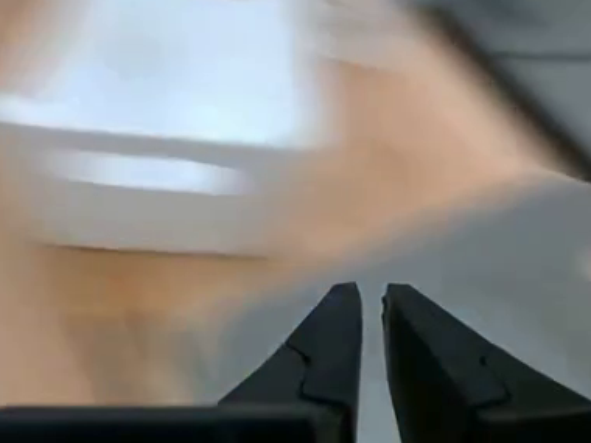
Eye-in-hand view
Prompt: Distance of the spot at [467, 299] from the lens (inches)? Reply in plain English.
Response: 10.9 inches.

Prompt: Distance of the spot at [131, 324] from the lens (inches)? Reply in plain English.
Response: 9.4 inches.

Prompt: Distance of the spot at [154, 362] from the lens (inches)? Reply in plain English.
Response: 9.0 inches.

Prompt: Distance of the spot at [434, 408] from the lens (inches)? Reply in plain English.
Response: 2.8 inches.

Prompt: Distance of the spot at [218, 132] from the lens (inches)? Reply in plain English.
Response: 8.2 inches.

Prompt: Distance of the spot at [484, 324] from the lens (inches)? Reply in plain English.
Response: 10.5 inches.

